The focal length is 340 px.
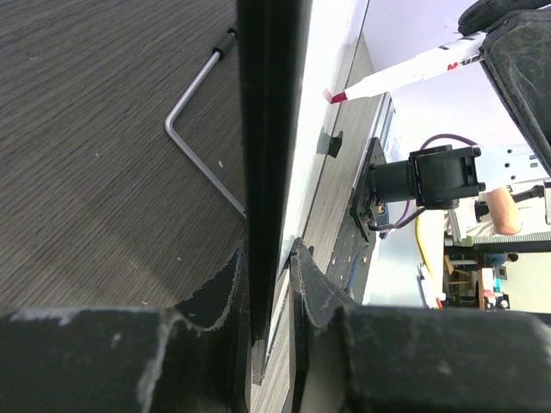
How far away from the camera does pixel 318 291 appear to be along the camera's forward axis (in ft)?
0.294

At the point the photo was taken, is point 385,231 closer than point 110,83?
No

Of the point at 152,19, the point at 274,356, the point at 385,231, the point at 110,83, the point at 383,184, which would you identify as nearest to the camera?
the point at 110,83

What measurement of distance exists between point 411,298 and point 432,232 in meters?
0.316

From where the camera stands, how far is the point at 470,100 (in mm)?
702

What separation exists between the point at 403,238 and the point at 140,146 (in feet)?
2.041

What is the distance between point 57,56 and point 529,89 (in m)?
0.213

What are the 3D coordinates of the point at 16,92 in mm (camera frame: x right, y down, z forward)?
(-117, -52, 150)

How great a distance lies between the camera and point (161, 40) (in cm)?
22.3

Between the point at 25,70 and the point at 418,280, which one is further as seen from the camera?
the point at 418,280

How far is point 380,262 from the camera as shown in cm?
56.2

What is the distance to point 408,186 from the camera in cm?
49.2

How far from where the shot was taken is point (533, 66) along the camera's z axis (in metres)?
0.123

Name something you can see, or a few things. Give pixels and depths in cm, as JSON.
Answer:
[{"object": "marker", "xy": [413, 67], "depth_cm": 12.9}, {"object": "bent metal rod", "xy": [181, 143], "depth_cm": 22.7}]

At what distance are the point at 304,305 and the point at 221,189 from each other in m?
0.186

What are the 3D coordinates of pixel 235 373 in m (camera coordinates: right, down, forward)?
(-0.008, 0.031, 0.064)

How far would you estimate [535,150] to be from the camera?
147mm

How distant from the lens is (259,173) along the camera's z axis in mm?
64
